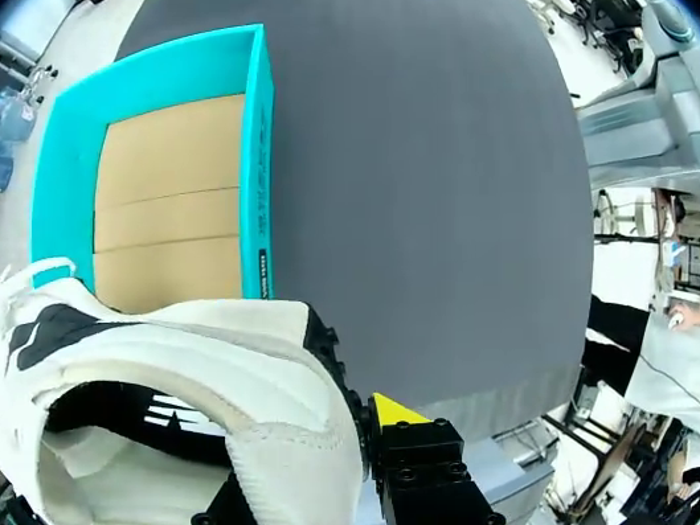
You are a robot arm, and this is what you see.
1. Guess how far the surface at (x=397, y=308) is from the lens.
Roughly 376 millimetres from the viewpoint.
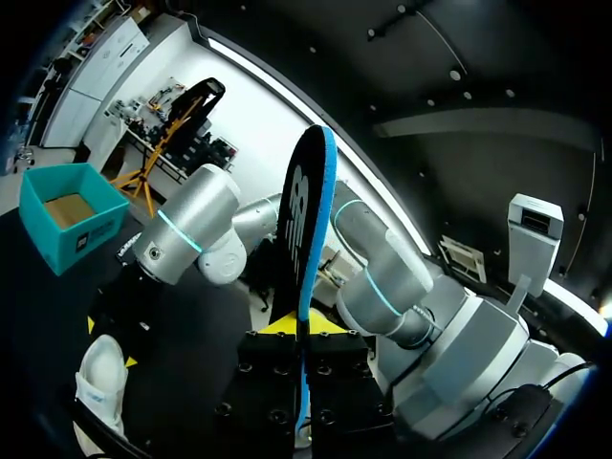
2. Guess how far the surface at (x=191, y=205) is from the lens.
Roughly 250 millimetres from the viewpoint.
